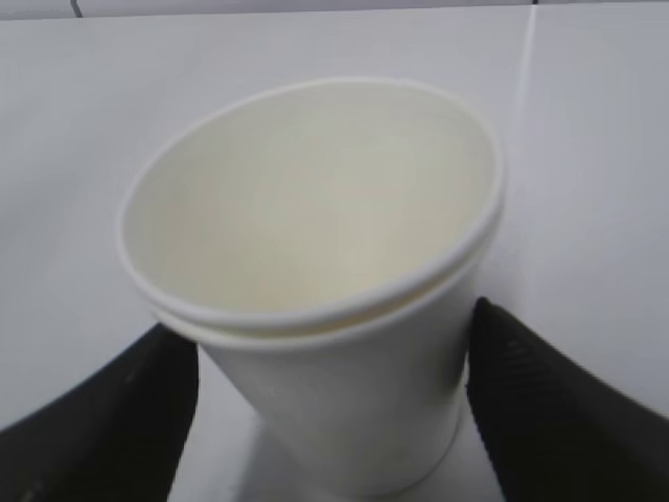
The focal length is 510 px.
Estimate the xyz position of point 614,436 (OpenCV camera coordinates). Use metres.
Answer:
(0.038, 0.028, 0.070)

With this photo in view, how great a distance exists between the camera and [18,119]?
0.34 meters

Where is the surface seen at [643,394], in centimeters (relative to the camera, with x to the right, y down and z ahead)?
(8.7, 4.6, 14.7)

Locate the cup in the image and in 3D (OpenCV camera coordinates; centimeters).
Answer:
(325, 283), at (-0.3, 1.5, 14.4)

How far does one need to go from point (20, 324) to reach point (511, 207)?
203mm

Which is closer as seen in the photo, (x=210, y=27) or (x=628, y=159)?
(x=628, y=159)

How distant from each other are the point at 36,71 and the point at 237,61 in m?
0.17

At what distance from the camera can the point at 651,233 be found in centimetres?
18.9

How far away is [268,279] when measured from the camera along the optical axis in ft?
0.45

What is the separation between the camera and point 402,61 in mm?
320

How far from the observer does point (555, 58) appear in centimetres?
29.3

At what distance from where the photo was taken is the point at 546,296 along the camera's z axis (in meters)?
0.18

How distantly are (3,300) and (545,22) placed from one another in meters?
0.34

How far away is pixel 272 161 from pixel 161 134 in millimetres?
201

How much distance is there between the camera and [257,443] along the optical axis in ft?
0.50

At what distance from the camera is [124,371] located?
0.09m

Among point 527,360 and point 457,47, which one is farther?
point 457,47

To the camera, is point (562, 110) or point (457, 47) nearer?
point (562, 110)
